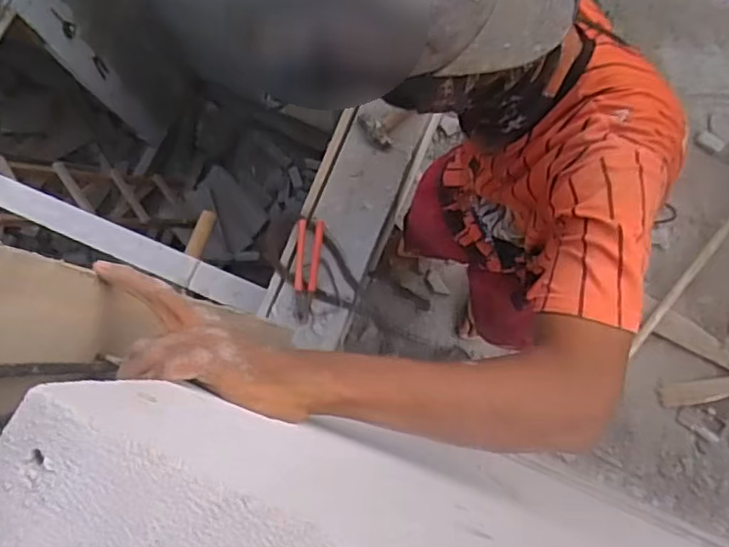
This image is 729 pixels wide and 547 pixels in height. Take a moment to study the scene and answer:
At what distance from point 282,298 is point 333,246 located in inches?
6.31

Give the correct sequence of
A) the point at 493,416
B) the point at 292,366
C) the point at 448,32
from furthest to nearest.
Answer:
1. the point at 448,32
2. the point at 493,416
3. the point at 292,366

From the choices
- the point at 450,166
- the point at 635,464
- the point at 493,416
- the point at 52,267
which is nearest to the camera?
the point at 52,267

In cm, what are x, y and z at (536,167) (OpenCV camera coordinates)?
(17.5, -11.0, 69.7)

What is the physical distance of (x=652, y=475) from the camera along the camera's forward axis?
6.417 feet

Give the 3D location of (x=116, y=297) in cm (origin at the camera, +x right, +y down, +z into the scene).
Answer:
(-18.1, 1.7, 46.8)

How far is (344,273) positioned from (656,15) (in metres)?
1.457

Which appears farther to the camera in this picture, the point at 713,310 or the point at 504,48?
the point at 713,310

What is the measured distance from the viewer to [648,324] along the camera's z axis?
78.26 inches

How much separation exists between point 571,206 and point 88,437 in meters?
0.508

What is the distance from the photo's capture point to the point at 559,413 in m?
0.524

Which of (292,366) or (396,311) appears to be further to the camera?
(396,311)

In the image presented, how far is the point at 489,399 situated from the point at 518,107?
33.4cm

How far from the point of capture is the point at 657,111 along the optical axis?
64.3cm

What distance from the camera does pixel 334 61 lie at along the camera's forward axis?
674 mm

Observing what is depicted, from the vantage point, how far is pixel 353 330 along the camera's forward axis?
80.78 inches

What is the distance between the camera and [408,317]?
6.618ft

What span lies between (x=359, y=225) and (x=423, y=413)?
1.027 metres

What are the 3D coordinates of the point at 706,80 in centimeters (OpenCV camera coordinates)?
(105.1, -59.8, 213.7)

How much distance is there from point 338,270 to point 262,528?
1.247 meters

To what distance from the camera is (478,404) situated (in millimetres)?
489

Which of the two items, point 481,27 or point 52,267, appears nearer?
point 52,267

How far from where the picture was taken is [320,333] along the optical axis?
1460mm
